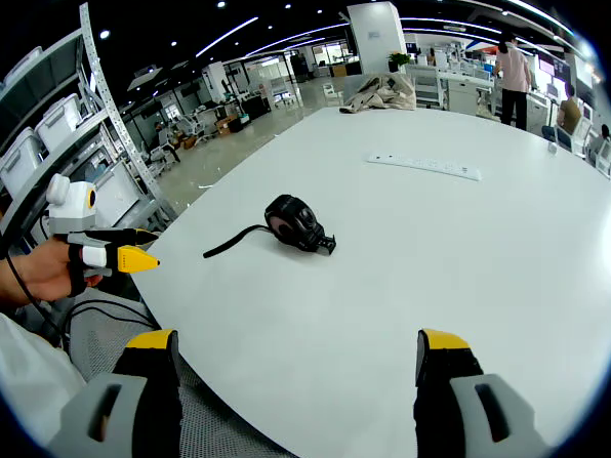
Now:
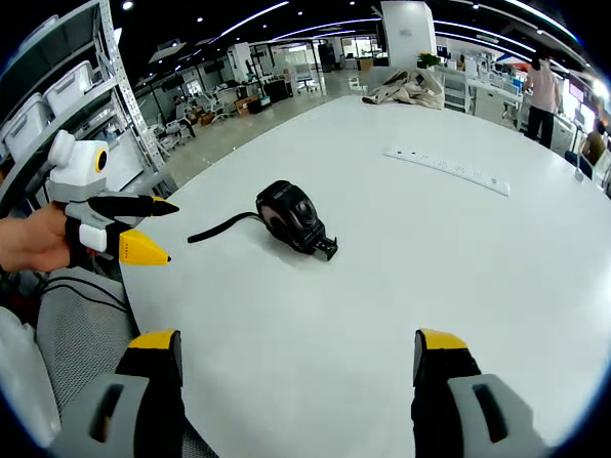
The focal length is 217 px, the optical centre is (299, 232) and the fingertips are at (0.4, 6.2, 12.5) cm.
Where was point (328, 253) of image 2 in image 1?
[329, 249]
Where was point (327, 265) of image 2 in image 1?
[329, 259]
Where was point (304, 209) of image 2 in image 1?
[306, 215]
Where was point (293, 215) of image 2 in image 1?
[298, 221]
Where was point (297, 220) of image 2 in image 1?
[302, 225]
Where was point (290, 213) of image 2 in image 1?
[295, 219]
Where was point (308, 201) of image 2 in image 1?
[308, 208]
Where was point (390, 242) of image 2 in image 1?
[379, 234]
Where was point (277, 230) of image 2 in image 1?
[284, 235]
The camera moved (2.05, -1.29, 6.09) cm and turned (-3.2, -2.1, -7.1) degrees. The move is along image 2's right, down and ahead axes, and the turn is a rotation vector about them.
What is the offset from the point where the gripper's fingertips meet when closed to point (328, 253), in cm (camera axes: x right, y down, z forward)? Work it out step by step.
Match in image 1: (329, 249)
Lens distortion: small
Without the rotation = (329, 249) rotated by (3.2, 2.1, 7.1) degrees = (335, 241)
Parallax in y = 241 - 253 = -12 px
Pixels from centre = 241 - 232 = 9 px
Depth = (focal length · move down - pixels from centre · move ahead) / parallax = (217 · (-1.29) - 9 · 6.09) / (-12) = (-279.93 - 54.81) / (-12) = -334.74 / (-12) = 27.9 cm
Right of the camera = (x - centre x) · depth / focal length = (328 - 299) · 27.9 / 217 = 3.7 cm
Down from the camera = (y - centre y) · depth / focal length = (253 - 232) · 27.9 / 217 = 2.7 cm
From the fingertips = (right, down, depth) - fingertips = (3.7, 2.7, 27.9) - (0.4, 6.2, 12.5) = (3.3, -3.5, 15.4) cm
Between the fingers? no
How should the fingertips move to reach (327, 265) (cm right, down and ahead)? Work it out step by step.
Match in image 1: (329, 259)
Lens distortion: small
Without the rotation = (329, 259) rotated by (3.2, 2.1, 7.1) degrees = (334, 251)
Parallax in y = 251 - 265 = -14 px
Pixels from centre = 251 - 232 = 19 px
Depth = (focal length · move down - pixels from centre · move ahead) / parallax = (217 · (-1.29) - 19 · 6.09) / (-14) = (-279.93 - 115.71) / (-14) = -395.64 / (-14) = 28.3 cm
Right of the camera ≈ 3.7 cm
Down from the camera ≈ 4.5 cm
From the fingertips = (right, down, depth) - fingertips = (3.7, 4.5, 28.3) - (0.4, 6.2, 12.5) = (3.3, -1.7, 15.8) cm
Between the fingers? no
